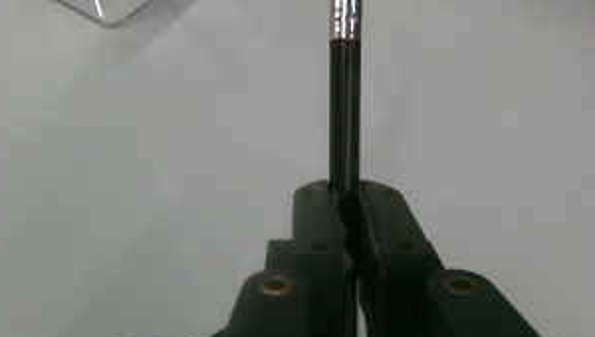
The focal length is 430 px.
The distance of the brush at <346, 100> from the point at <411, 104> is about 6.2 inches.
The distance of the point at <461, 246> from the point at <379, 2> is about 6.7 inches.
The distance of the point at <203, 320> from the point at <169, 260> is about 1.1 inches.
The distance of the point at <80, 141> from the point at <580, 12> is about 13.0 inches.
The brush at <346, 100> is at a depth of 3.5 inches.
